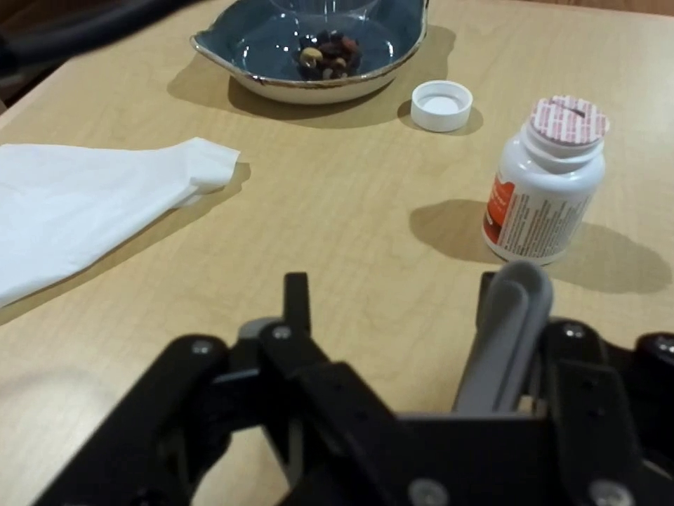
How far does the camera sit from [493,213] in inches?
12.03

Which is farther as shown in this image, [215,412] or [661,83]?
[661,83]

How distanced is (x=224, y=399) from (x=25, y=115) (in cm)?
42.4

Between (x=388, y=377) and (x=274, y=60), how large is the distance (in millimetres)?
302

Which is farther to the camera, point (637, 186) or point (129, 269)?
point (637, 186)

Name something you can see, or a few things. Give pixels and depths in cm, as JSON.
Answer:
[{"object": "grey measuring spoon", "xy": [502, 344], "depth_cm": 14.8}]

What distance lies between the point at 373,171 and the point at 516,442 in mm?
294

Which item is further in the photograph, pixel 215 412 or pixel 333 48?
pixel 333 48

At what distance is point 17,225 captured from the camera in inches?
13.11

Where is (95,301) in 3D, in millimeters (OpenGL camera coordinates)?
(-148, -29, -307)

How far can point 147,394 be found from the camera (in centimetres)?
9.7

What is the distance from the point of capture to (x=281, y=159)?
0.384 meters

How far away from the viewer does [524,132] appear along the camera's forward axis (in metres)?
0.272

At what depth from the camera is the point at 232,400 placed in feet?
0.372

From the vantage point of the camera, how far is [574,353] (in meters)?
0.119

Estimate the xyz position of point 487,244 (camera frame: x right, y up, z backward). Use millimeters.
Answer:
(92, 5, -322)

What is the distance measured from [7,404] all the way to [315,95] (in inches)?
11.35

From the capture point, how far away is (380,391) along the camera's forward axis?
267 mm
